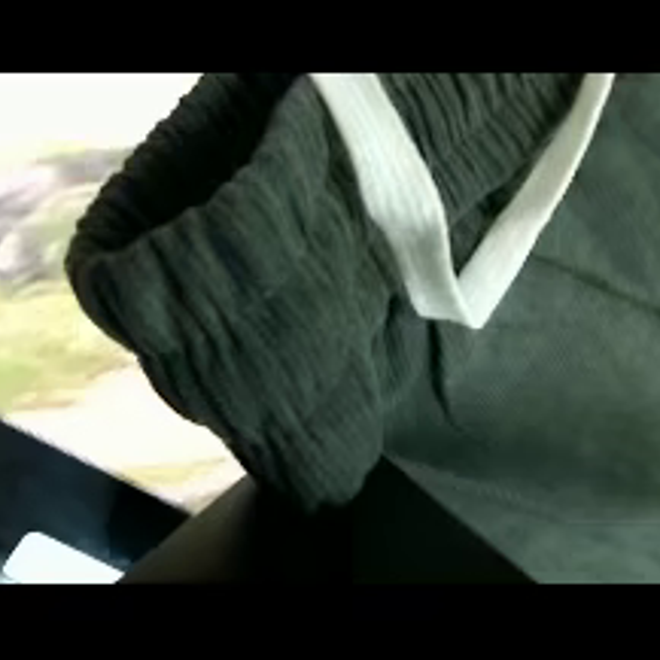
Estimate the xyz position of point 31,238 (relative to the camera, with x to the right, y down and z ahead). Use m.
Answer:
(-0.082, -0.025, 0.200)

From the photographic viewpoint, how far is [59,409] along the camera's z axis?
21.7cm

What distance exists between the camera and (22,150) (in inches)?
7.60

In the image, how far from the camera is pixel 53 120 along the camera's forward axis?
0.192 meters

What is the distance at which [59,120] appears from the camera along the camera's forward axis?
19.3cm

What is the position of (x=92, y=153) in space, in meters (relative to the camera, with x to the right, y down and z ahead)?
(-0.064, -0.048, 0.196)

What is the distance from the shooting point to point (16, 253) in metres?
0.200

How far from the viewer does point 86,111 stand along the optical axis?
7.61 inches

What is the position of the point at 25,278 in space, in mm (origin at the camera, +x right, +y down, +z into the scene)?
(-85, -15, 203)

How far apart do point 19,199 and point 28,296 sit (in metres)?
0.027

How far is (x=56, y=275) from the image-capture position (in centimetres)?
20.4

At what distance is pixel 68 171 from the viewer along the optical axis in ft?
0.645

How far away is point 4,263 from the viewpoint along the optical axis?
0.201 metres
